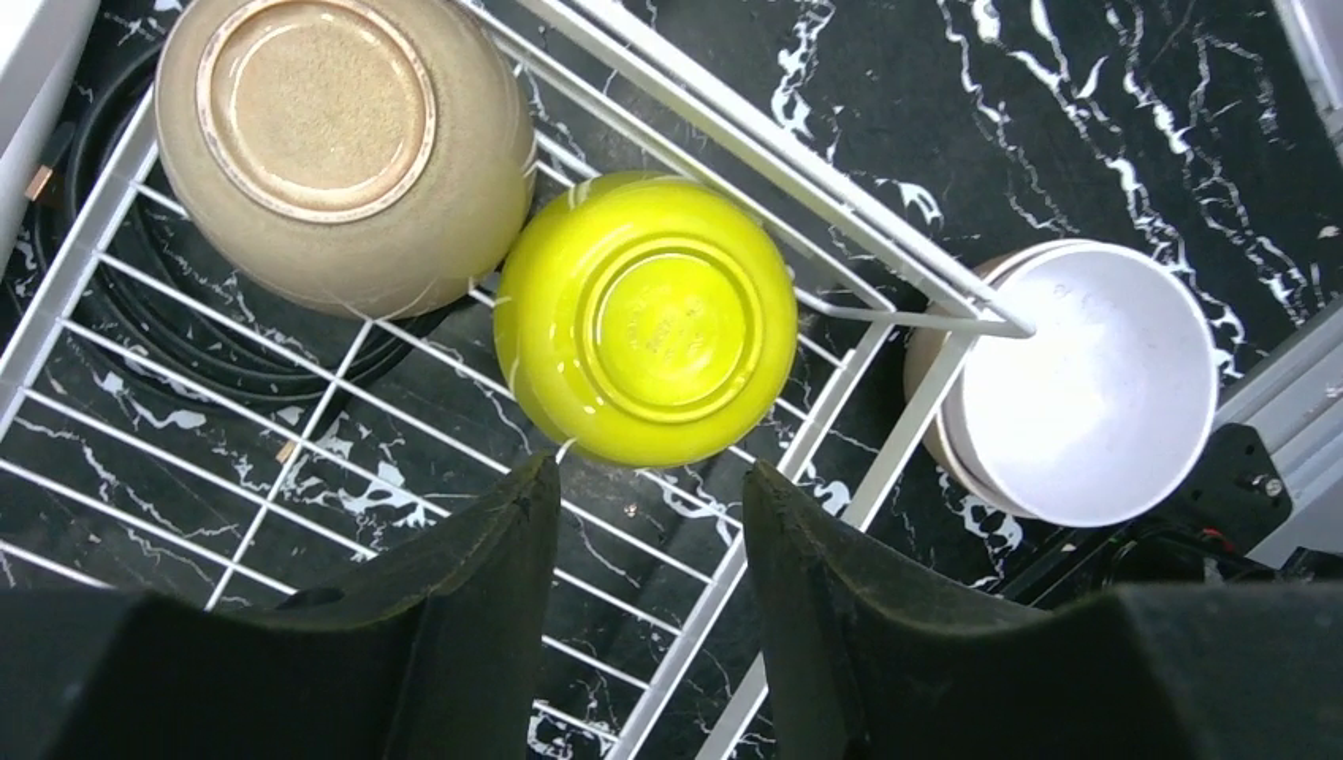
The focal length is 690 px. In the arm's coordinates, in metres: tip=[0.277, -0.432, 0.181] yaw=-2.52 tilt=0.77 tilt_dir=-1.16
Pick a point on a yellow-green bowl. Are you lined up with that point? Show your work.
Yellow-green bowl: at (645, 315)
Going straight down, the gripper lands at: (606, 414)
Error right in the picture: about 0.011 m
Error up in the picture: about 0.031 m
Picture right, in the arm's axes = (cos(yaw), sin(yaw)) = (cos(-2.52), sin(-2.52)) = (-0.813, -0.582)
Picture up, in the arm's axes = (-sin(yaw), cos(yaw)) = (0.582, -0.813)
Move = error right * picture right + error up * picture up = 0.011 * (-0.813, -0.582) + 0.031 * (0.582, -0.813) = (0.009, -0.032) m
Goal = tip + move = (0.277, -0.432) + (0.009, -0.032) = (0.286, -0.464) m
Length of the move = sqrt(0.009^2 + (-0.032)^2) = 0.033 m
Lined up (within 0.02 m)? 0.033 >= 0.02, so no
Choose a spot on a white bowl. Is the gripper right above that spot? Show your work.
White bowl: at (1079, 407)
Going straight down, the gripper lands at: (606, 414)
Error right in the picture: about 0.214 m
Error up in the picture: about -0.009 m
Picture right, in the arm's axes = (cos(yaw), sin(yaw)) = (cos(-2.52), sin(-2.52)) = (-0.813, -0.582)
Picture up, in the arm's axes = (-sin(yaw), cos(yaw)) = (0.582, -0.813)
Move = error right * picture right + error up * picture up = 0.214 * (-0.813, -0.582) + (-0.009) * (0.582, -0.813) = (-0.179, -0.117) m
Goal = tip + move = (0.277, -0.432) + (-0.179, -0.117) = (0.098, -0.549) m
Length of the move = sqrt((-0.179)^2 + (-0.117)^2) = 0.214 m
Lined up (within 0.02 m)? 0.214 >= 0.02, so no
